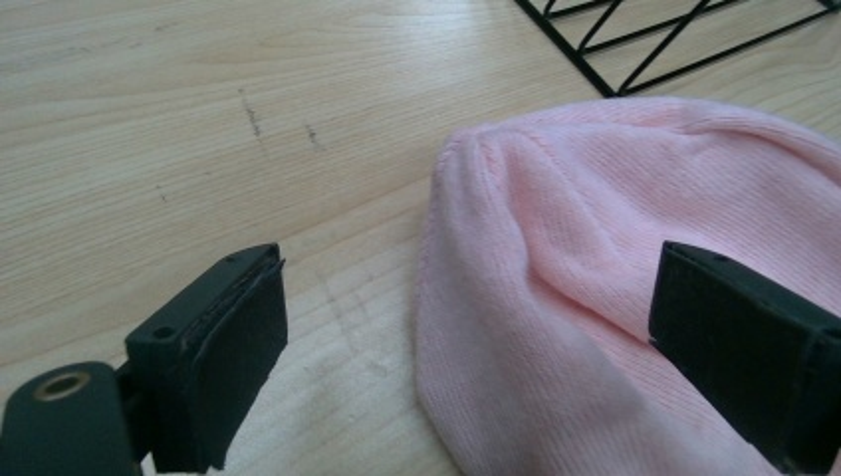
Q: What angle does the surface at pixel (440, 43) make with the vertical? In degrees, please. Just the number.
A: 90
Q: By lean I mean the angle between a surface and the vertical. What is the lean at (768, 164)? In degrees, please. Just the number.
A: 38
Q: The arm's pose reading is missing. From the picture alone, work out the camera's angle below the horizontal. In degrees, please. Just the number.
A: 62
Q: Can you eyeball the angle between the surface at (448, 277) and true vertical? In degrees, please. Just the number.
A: 17
